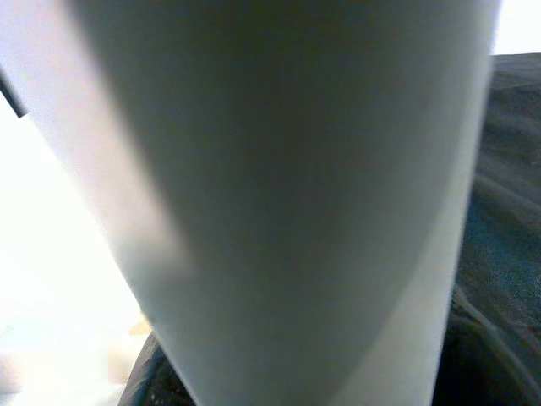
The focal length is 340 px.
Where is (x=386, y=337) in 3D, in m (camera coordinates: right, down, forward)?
(0.021, 0.025, 0.062)

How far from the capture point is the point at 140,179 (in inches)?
2.11

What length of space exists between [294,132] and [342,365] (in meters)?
0.044

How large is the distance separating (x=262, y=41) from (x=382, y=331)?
0.171ft

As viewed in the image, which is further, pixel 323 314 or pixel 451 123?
pixel 451 123

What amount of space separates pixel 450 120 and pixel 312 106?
0.050 metres

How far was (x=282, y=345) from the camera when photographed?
6.1 cm

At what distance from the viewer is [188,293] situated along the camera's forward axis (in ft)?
0.197

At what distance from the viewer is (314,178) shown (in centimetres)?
5.0

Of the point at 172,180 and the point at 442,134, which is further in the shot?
the point at 442,134

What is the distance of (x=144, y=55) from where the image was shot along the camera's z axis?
1.88 inches

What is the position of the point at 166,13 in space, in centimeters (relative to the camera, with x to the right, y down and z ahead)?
(-1.4, -2.5, 4.5)

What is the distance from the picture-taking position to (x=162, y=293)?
0.208ft

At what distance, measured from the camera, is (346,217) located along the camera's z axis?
0.053 metres

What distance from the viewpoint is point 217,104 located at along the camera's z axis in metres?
0.047

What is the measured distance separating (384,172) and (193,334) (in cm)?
4.5

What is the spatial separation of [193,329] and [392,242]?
39mm

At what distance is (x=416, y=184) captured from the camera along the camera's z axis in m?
0.057

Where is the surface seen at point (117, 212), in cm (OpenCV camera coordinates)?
(-2.7, 0.2, 6.0)

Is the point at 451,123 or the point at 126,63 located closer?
the point at 126,63
